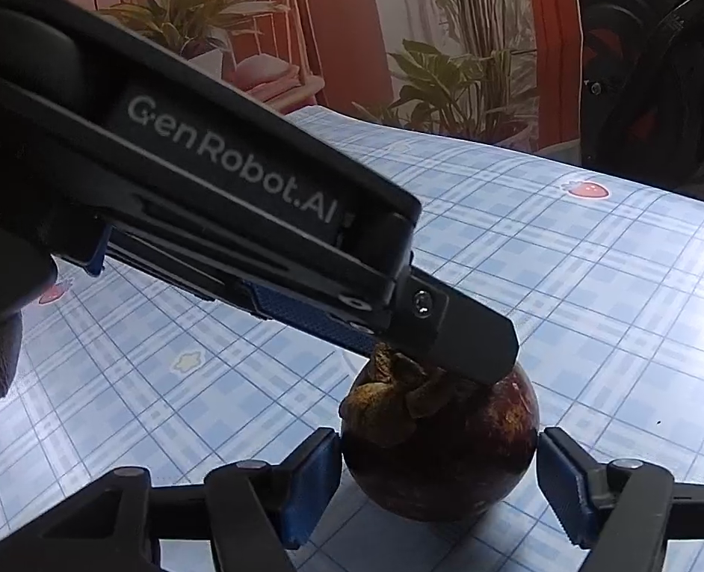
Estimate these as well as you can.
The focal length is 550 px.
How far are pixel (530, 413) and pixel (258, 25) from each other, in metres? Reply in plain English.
Straight-line distance, pixel (530, 413) to pixel (258, 25): 0.824 meters.
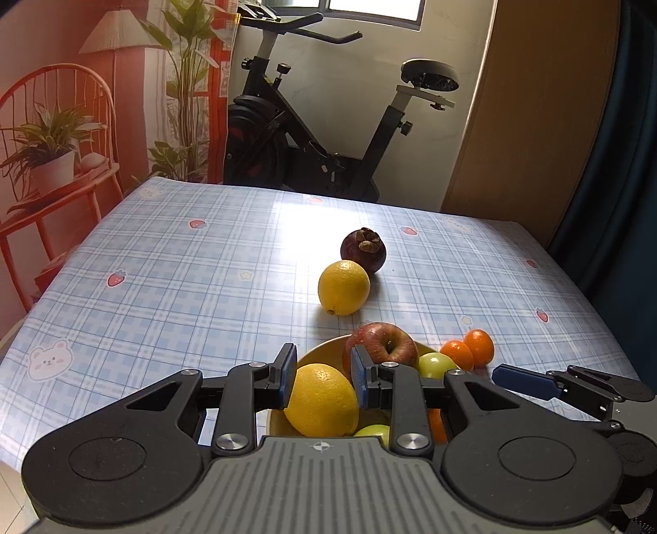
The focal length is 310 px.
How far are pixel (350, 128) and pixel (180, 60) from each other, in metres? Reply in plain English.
Straight-line distance, pixel (350, 128) to pixel (180, 60): 0.838 meters.
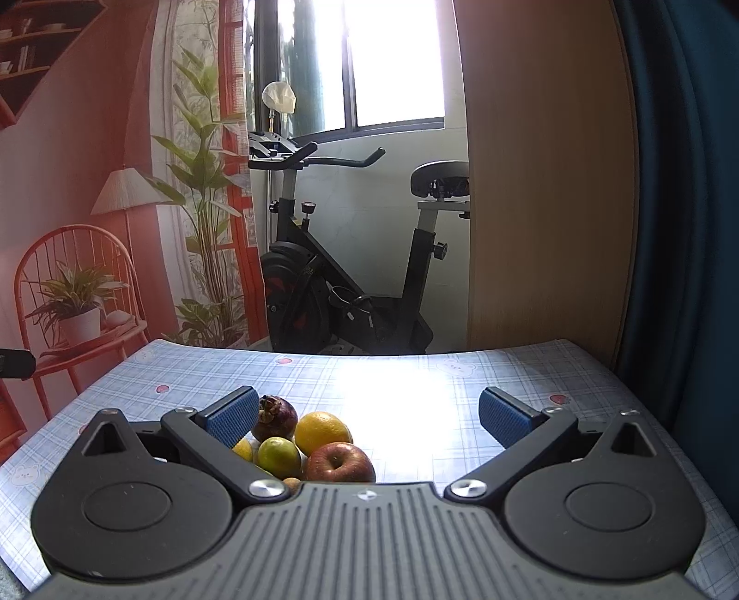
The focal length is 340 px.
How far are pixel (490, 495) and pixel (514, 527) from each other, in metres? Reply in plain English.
Straight-line distance, pixel (490, 495) to pixel (514, 527): 0.011 meters.
